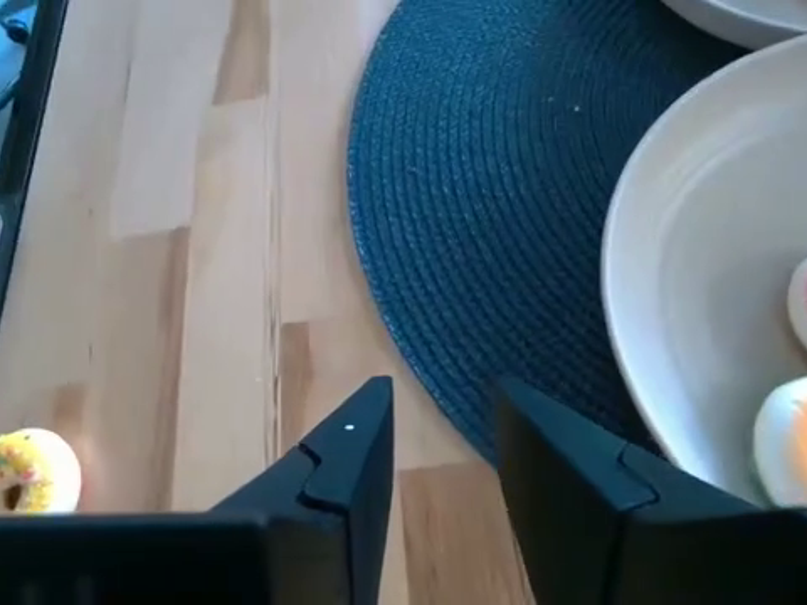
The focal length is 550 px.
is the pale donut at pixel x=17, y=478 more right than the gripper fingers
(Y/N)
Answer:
N
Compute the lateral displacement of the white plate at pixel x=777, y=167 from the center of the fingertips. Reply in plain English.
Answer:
131 mm to the right to line up with the white plate at pixel x=777, y=167.
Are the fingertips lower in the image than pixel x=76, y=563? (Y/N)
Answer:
N.
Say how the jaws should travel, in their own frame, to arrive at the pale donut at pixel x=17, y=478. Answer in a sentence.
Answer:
Move 153 mm to the left, 75 mm down and 68 mm forward.
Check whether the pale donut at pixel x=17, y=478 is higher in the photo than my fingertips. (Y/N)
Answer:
N.
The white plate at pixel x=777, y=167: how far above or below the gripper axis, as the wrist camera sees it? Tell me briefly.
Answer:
Shift 33 mm up to line up.
